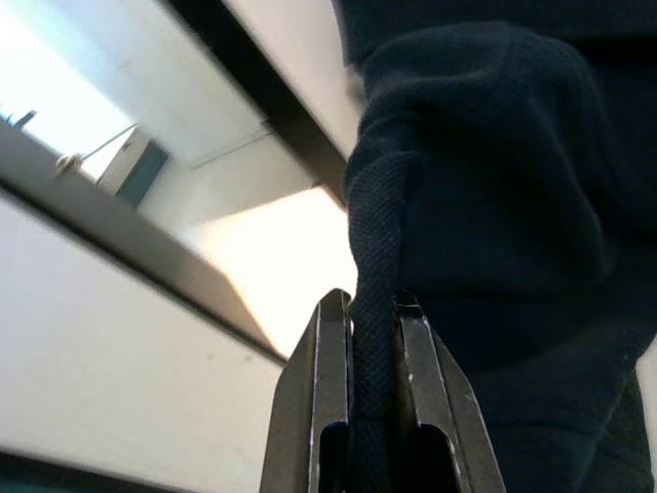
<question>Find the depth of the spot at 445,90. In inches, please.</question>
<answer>The depth is 4 inches.</answer>
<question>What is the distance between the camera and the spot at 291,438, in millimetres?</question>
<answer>About 65 millimetres.</answer>
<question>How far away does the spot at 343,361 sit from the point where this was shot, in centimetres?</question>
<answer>7 centimetres from the camera.</answer>
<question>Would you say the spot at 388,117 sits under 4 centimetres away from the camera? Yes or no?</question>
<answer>no</answer>
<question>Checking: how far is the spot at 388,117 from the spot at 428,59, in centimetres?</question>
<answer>It's about 2 centimetres.</answer>
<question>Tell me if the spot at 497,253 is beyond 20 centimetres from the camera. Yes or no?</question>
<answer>no</answer>
